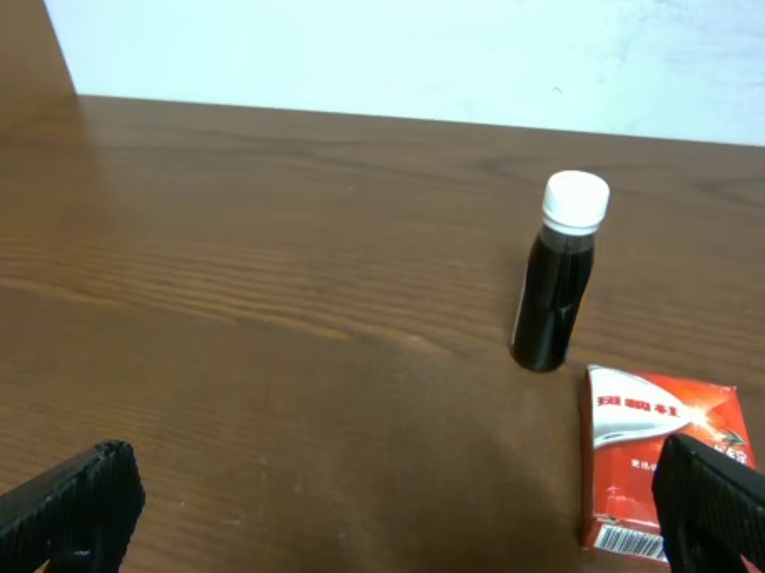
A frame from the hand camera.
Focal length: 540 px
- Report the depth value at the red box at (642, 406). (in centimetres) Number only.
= 25.7
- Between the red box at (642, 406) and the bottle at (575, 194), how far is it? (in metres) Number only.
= 0.106
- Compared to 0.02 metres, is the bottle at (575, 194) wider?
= Yes
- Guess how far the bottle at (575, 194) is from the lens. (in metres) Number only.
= 0.251
